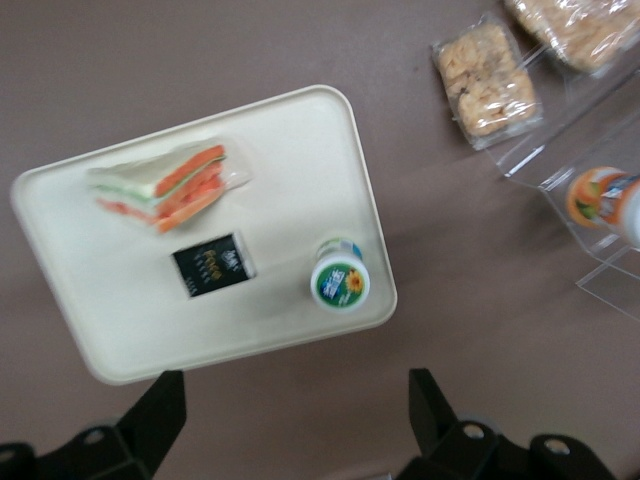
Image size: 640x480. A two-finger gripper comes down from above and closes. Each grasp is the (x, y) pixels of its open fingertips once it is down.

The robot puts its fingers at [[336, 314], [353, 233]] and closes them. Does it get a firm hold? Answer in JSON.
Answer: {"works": true}

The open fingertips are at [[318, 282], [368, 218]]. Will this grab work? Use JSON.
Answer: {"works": false, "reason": "finger_hits_object"}

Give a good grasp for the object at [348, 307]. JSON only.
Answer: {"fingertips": [[302, 275], [377, 274]]}

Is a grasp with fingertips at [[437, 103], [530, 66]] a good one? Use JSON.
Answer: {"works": true}

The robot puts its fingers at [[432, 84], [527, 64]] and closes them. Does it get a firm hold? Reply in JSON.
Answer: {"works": true}

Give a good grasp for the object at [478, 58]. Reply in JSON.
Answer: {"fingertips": [[436, 99], [531, 68]]}

